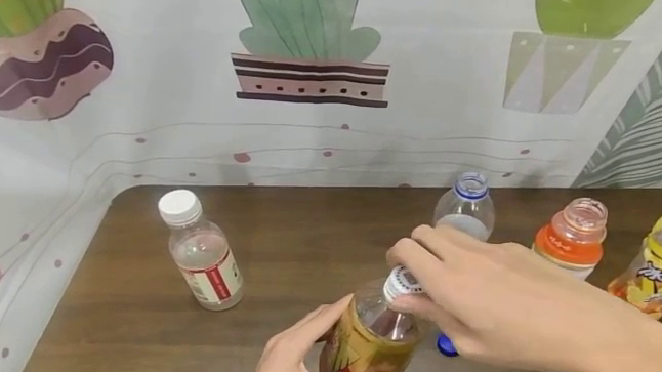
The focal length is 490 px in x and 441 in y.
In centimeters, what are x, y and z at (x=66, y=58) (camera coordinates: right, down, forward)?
(-30.0, -16.0, 58.5)

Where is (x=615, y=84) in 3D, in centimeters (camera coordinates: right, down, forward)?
(34.1, -13.4, 58.1)

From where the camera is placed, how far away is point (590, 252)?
0.485 metres

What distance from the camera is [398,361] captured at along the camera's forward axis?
371 millimetres

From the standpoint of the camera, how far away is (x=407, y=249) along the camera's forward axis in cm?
31.6

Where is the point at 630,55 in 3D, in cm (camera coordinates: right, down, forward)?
(33.6, -16.1, 54.6)

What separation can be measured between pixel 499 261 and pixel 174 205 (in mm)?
342

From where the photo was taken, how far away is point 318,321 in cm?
39.5

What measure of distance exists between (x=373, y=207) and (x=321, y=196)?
0.084 m

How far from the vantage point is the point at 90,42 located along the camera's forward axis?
1.958 ft

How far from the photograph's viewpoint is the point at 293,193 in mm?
771

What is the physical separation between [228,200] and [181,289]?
175 millimetres

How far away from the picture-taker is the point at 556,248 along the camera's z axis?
1.622ft

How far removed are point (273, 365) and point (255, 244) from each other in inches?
13.15

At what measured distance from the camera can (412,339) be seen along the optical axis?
1.154 ft

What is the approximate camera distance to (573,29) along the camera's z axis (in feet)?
1.739

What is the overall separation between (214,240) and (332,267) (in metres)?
0.184
